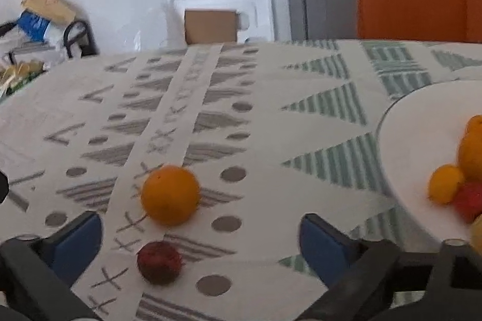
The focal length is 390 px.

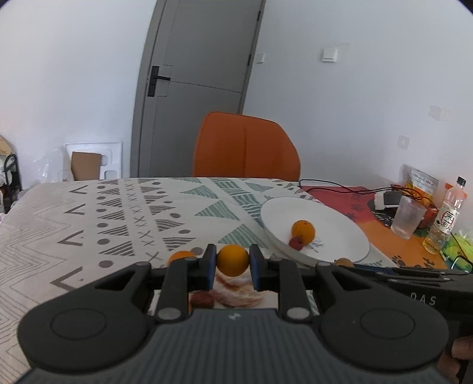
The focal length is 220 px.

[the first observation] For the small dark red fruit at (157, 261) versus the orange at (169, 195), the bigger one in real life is the orange.
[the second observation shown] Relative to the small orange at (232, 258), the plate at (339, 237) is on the right in the image.
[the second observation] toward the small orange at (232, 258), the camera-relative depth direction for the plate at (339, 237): closer
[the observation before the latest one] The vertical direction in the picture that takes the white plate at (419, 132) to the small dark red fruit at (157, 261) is down.
